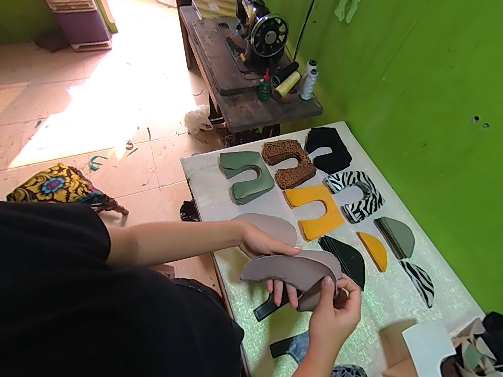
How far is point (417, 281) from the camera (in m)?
0.592
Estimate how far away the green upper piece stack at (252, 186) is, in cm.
67.8
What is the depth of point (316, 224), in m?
0.637
